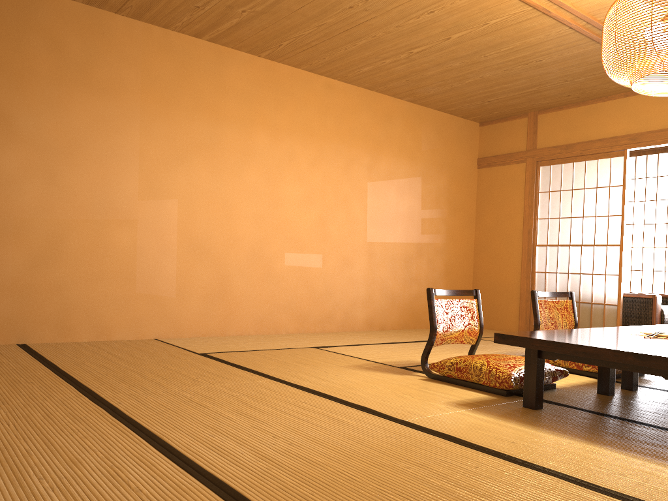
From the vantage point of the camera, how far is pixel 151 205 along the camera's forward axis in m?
4.62

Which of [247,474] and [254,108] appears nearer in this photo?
[247,474]

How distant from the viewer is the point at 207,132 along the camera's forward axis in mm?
4897

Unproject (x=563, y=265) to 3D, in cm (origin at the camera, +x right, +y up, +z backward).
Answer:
(384, -5, -970)

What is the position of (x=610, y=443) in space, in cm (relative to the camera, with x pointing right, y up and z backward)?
(109, -71, -228)

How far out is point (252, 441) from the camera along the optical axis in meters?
2.08

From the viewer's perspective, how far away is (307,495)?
161 cm

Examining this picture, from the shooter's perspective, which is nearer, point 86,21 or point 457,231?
point 86,21

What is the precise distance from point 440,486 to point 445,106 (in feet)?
17.7

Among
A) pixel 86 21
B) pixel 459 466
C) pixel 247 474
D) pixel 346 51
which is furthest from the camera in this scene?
pixel 346 51

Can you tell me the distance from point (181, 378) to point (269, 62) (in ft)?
10.7

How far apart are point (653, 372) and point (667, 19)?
64.1 inches

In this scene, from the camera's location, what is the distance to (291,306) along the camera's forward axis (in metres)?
5.46

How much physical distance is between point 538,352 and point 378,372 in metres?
1.11

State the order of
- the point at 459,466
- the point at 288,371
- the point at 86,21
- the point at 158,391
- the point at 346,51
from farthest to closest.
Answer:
the point at 346,51
the point at 86,21
the point at 288,371
the point at 158,391
the point at 459,466

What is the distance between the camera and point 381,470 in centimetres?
185

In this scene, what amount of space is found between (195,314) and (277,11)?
2476 millimetres

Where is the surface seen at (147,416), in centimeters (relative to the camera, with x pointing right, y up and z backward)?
(-76, -62, -234)

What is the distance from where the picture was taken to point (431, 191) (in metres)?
6.59

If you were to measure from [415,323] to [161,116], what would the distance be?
348cm

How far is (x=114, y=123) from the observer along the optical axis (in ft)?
14.5

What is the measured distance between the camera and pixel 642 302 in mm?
5813

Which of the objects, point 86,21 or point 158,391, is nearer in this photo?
point 158,391
